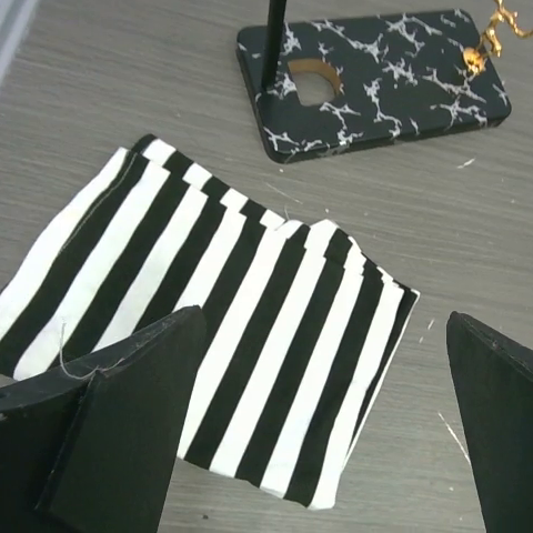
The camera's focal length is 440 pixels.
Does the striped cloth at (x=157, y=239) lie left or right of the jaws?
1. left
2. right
1. left
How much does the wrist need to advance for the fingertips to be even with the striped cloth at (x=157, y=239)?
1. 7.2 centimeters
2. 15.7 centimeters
2. 15.7 centimeters
